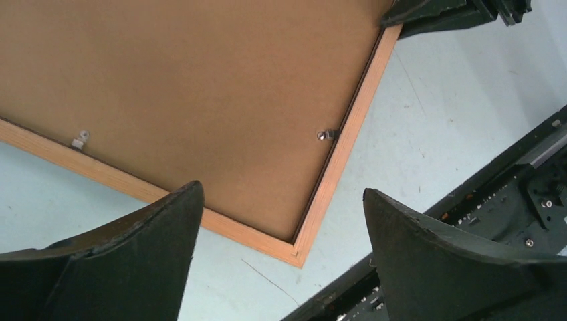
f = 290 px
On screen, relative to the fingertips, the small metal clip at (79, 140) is higher.
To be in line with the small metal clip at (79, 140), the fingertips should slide 6.6 inches to the left.
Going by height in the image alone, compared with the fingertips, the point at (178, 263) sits lower.
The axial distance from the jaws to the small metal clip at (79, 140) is 3.2 inches.
